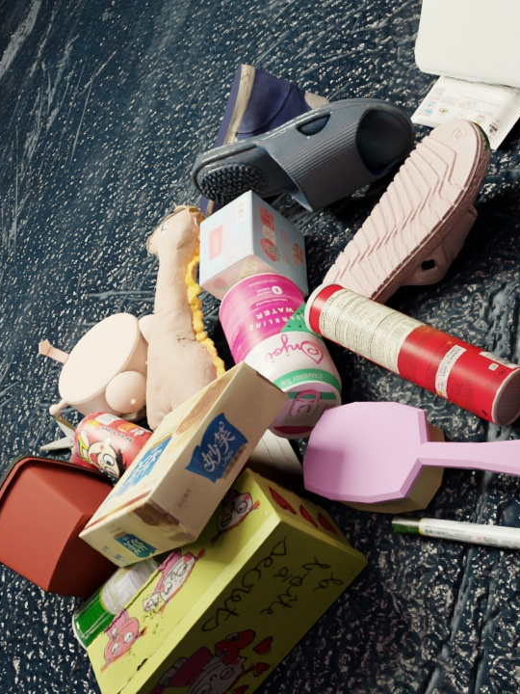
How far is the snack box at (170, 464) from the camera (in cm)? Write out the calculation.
Opposite edges: (257, 372), (116, 565)
Physical span across the line of sight ~ 21.5 cm
Apparent span = sqrt((257 - 116)**2 + (565 - 372)**2) = 239 px
Focal length ~ 880 px
Depth = focal length * physical span / apparent span = 880 * 21.5 / 239 = 79.2 cm
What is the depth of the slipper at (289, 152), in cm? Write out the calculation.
Opposite edges: (201, 194), (407, 115)
Physical span across the line of sight ~ 23.6 cm
Apparent span = sqrt((407 - 201)**2 + (194 - 115)**2) = 221 px
Depth = focal length * physical span / apparent span = 880 * 23.6 / 221 = 94.0 cm
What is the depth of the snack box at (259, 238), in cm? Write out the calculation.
Opposite edges: (199, 248), (305, 249)
Physical span across the line of sight ~ 11.4 cm
Apparent span = sqrt((305 - 199)**2 + (249 - 248)**2) = 106 px
Depth = focal length * physical span / apparent span = 880 * 11.4 / 106 = 94.6 cm
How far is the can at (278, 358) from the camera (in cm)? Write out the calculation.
Opposite edges: (244, 278), (313, 427)
Physical span across the line of sight ~ 16.1 cm
Apparent span = sqrt((313 - 244)**2 + (427 - 278)**2) = 164 px
Depth = focal length * physical span / apparent span = 880 * 16.1 / 164 = 86.4 cm
